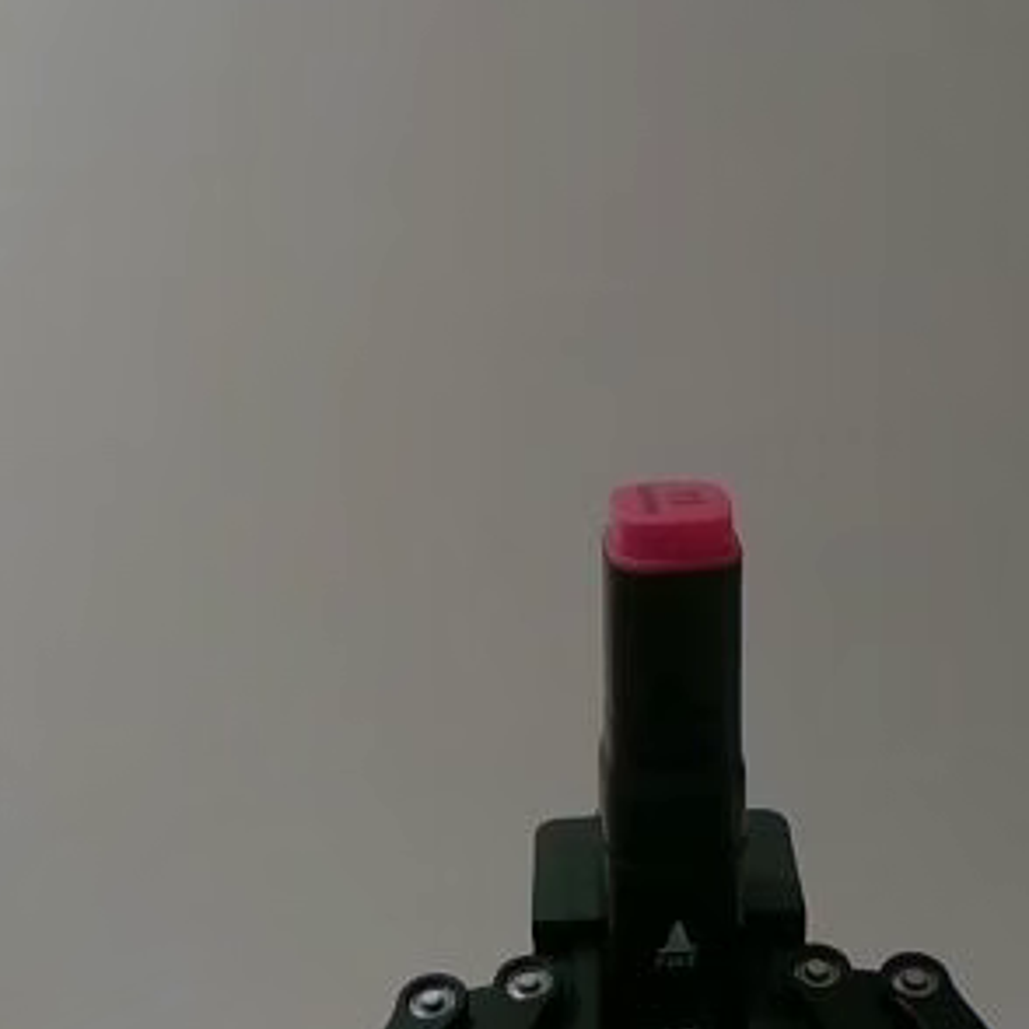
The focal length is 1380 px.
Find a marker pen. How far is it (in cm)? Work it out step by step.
Pixel: (673, 761)
Opposite edges: (603, 808), (743, 808)
Size in the image = 743 - 603 = 140 px
Physical size ≈ 1.5 cm
Distance = focal length × physical size / size in the image = 1380 × 1.5 / 140 = 14.8 cm
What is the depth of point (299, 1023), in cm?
47.9
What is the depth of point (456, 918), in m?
0.43
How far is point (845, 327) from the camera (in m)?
0.31
